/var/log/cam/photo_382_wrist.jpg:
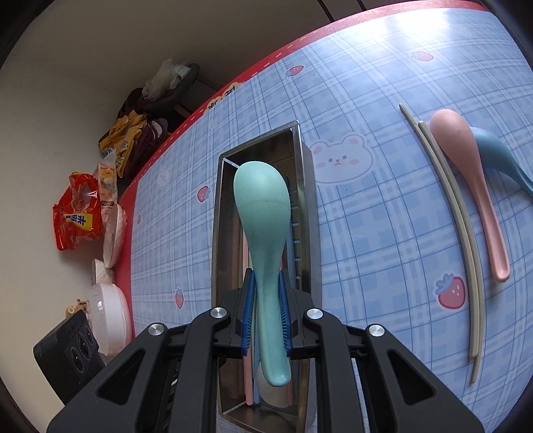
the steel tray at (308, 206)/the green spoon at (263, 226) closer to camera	green spoon
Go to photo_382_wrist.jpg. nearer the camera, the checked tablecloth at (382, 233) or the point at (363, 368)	point at (363, 368)
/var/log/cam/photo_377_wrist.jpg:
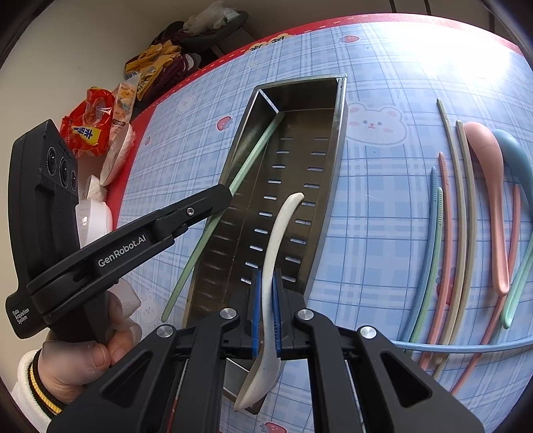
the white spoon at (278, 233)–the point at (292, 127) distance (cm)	12.3
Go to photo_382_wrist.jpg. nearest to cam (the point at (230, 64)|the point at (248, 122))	point at (248, 122)
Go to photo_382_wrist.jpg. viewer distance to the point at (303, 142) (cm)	20.0
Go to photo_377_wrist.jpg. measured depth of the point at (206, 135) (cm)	26.8
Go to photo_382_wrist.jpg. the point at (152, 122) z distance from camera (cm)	66.7
